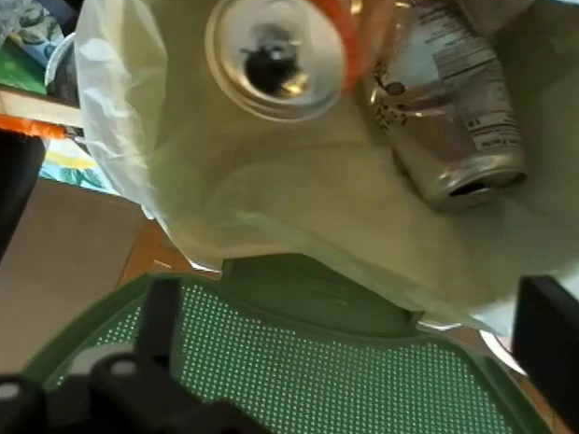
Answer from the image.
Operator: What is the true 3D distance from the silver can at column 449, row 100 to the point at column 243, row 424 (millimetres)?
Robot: ~333 millimetres
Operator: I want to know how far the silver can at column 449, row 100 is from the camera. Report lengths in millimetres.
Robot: ~398 millimetres
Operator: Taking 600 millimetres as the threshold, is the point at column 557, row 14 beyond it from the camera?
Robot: nope
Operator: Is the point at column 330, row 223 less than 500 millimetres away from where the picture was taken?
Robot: yep
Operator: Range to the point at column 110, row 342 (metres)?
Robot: ~0.323 metres
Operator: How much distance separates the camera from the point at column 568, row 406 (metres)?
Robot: ~0.142 metres
